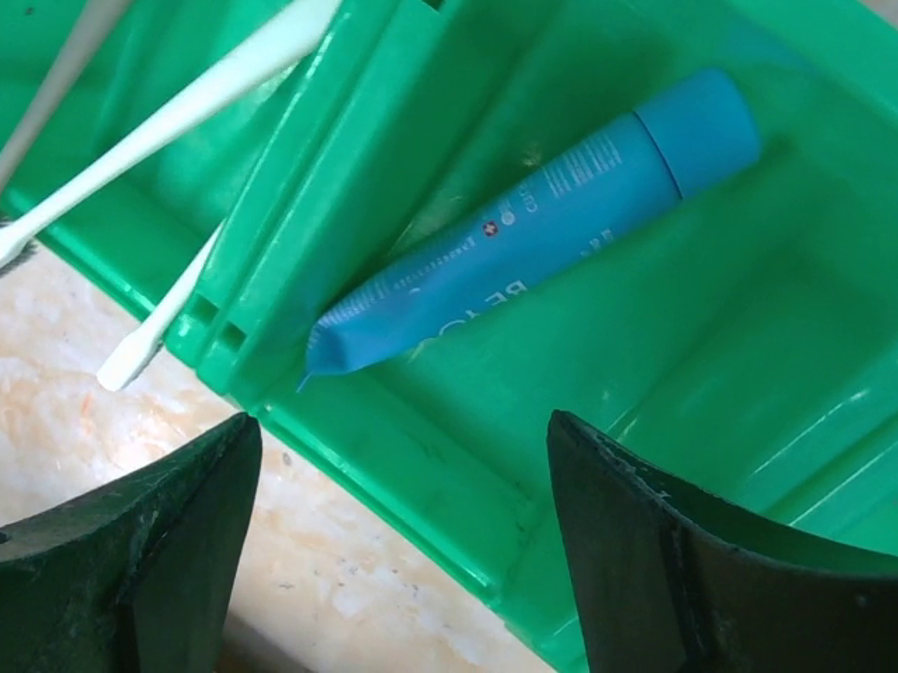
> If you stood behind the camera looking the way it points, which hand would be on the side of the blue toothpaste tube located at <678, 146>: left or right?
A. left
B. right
B
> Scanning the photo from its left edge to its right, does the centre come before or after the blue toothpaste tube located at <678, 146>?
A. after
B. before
B
